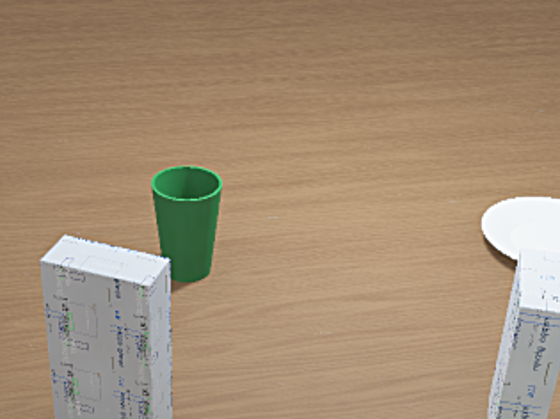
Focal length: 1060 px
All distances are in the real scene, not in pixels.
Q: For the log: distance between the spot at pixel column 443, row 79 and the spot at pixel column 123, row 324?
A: Approximately 90.7 centimeters.
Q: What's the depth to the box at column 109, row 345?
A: Approximately 82.2 centimeters.
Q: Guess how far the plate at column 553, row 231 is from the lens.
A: Approximately 121.7 centimeters.
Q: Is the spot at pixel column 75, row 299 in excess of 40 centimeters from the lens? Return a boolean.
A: True
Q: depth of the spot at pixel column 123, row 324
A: Approximately 80.7 centimeters.
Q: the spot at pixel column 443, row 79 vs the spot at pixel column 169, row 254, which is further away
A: The spot at pixel column 443, row 79.
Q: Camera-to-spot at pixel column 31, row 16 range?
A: Approximately 171.7 centimeters.
